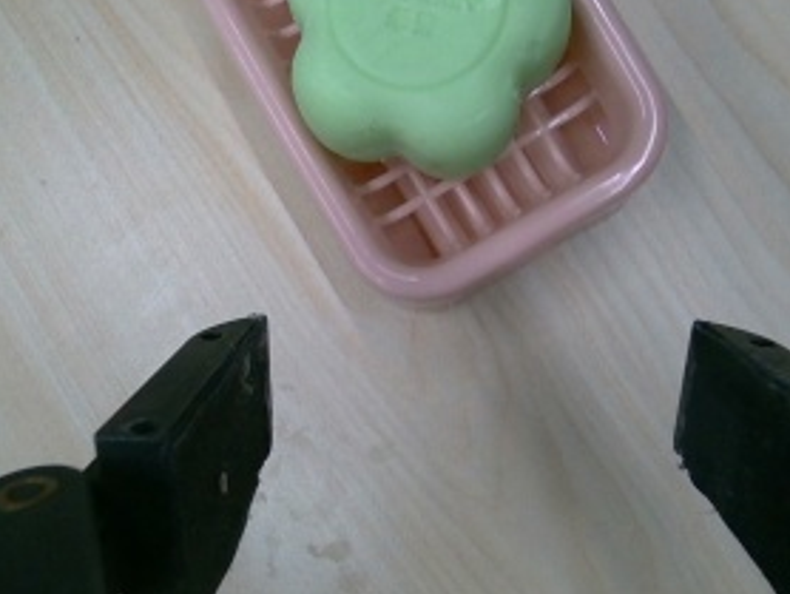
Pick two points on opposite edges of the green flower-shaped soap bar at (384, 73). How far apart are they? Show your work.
True span ≈ 5.7 cm
Opposite edges: (294, 73), (549, 73)
Span in pixels = 549 - 294 = 255 px
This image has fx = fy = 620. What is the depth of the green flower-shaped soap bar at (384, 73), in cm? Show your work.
Distance from the camera = focal length · true span / span in pixels = 620 · 5.7 / 255 = 13.9 cm
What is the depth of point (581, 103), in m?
0.158
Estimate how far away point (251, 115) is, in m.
0.186
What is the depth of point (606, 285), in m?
0.175
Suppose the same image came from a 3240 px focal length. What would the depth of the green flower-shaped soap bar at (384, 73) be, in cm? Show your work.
Distance from the camera = focal length · true span / span in pixels = 3240 · 5.7 / 255 = 72.4 cm
